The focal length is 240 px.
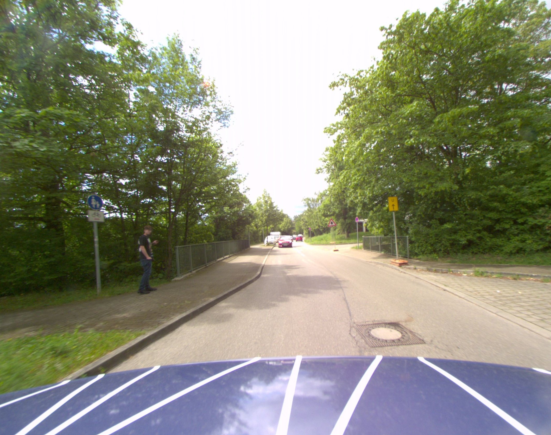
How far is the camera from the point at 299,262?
1425cm

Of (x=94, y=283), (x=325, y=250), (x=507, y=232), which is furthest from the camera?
(x=325, y=250)

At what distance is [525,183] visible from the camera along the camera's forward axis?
29.1ft

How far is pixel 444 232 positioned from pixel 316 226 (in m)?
46.0

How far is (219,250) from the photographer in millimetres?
14853

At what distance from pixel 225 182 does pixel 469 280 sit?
10.4 meters

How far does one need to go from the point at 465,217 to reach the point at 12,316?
15.0 m

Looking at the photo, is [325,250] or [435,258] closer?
[435,258]

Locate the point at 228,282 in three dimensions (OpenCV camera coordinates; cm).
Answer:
(-157, 226, 826)

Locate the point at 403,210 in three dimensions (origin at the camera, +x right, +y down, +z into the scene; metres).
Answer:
(7.31, -0.40, 12.83)

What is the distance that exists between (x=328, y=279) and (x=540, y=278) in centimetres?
583

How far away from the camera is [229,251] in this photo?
696 inches

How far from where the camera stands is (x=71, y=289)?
339 inches

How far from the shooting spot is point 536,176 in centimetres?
881

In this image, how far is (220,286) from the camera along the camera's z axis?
25.0 feet

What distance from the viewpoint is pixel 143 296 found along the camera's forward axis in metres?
6.50

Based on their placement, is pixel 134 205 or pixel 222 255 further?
pixel 222 255

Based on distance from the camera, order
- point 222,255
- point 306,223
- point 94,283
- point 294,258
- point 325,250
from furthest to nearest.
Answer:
point 306,223, point 325,250, point 294,258, point 222,255, point 94,283

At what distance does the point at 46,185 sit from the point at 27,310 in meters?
3.59

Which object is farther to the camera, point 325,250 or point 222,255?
point 325,250

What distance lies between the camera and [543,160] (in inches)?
322

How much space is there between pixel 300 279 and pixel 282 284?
3.26 ft

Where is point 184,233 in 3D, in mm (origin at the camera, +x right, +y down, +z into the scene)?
(-4442, 868, 12346)
